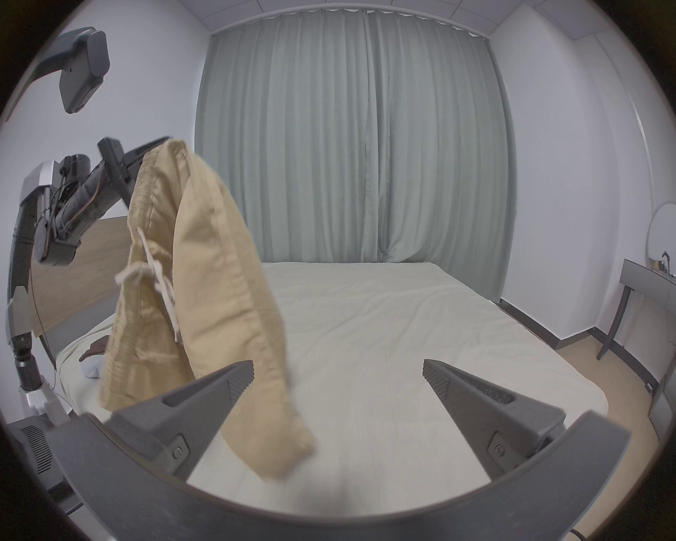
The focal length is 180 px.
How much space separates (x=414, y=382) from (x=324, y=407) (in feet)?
0.712

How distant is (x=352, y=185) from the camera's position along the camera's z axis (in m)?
1.321

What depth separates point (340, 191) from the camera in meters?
1.336

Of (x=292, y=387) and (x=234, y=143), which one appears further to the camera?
(x=234, y=143)

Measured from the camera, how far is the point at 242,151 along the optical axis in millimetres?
1227

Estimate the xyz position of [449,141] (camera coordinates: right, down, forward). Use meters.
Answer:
(0.884, -1.020, 1.106)

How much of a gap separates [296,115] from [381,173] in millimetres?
807

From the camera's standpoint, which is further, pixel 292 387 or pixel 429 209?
pixel 429 209

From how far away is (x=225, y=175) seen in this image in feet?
4.155

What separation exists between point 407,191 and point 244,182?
1.300 meters

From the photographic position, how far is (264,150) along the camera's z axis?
1.225 metres

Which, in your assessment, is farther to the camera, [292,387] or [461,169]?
[461,169]

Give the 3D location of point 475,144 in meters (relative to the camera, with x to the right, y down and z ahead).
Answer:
(1.126, -1.028, 1.081)

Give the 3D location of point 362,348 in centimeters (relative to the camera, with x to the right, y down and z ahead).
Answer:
(7.3, 22.7, 50.6)

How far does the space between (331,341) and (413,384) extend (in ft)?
0.871

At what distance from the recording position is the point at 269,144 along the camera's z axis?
1.203m

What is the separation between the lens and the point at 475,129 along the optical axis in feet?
3.394

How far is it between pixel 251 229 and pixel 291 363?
4.083 feet

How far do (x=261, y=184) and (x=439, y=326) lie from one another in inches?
60.75

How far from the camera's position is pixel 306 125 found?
1.166 meters

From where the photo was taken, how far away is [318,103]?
1.101 metres
